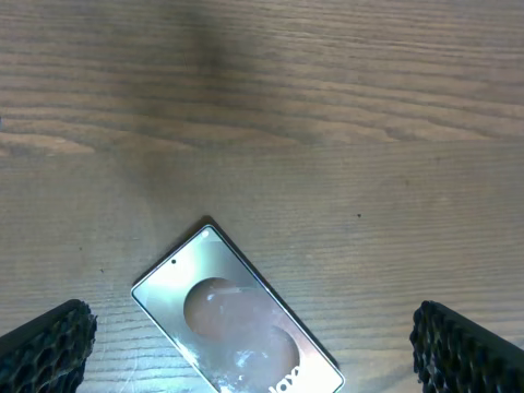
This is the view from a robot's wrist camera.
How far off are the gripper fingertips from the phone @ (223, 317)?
Something like 0.176 m.
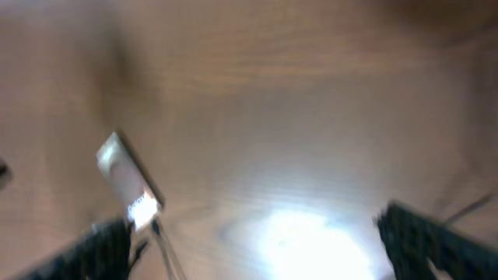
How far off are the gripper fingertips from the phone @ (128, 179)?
Something like 0.417 m.
